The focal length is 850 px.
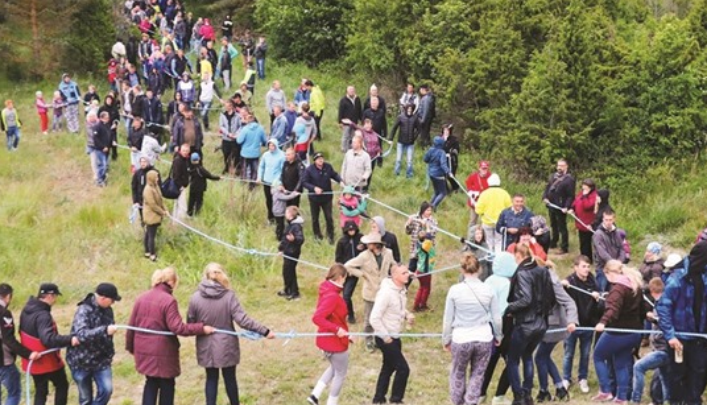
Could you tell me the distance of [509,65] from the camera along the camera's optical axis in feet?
66.4

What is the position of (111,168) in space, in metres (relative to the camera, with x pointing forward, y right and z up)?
(20.48, -5.87, 0.83)

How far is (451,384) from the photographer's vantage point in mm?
9001

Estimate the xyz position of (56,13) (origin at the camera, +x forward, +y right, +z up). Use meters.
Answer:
(26.66, -9.39, 5.96)

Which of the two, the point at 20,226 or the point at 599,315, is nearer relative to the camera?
the point at 599,315

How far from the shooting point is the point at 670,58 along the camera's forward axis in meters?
18.4

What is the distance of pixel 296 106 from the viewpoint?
1935 centimetres

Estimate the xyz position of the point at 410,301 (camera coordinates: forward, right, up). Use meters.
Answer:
(14.20, 0.96, -1.65)

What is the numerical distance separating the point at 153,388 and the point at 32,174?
13.2 meters

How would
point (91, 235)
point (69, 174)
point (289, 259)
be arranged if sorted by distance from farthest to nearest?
point (69, 174) > point (91, 235) > point (289, 259)

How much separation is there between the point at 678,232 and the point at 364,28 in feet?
38.8

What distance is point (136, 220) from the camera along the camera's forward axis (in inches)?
646

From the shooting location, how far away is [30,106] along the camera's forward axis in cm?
2601

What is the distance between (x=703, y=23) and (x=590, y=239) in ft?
27.8

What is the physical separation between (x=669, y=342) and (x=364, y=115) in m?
12.1

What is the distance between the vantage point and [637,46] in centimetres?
1900

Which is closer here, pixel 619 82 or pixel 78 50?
pixel 619 82

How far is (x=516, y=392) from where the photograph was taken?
9331mm

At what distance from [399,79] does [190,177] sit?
9.88 metres

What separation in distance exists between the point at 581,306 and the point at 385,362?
255 centimetres

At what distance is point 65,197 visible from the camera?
19.0 metres

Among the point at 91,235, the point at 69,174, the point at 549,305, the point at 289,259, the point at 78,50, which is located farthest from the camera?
the point at 78,50

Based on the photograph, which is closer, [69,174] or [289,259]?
[289,259]
